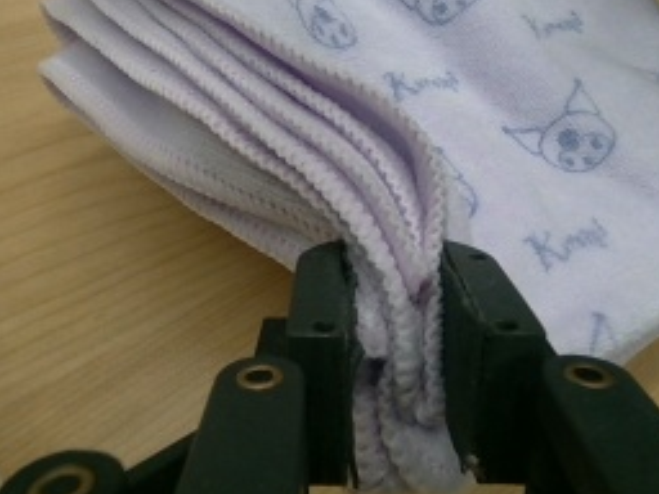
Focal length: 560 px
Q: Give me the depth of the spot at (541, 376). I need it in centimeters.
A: Around 7.1 cm.
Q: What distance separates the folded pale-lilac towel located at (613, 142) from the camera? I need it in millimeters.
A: It's about 165 mm away.
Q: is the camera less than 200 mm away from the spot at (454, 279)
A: Yes.
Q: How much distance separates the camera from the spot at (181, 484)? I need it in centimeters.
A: It's about 5.3 cm away.
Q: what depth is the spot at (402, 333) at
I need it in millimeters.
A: Around 92 mm.
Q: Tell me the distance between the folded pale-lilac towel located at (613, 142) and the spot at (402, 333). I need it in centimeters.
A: They're about 11.2 cm apart.
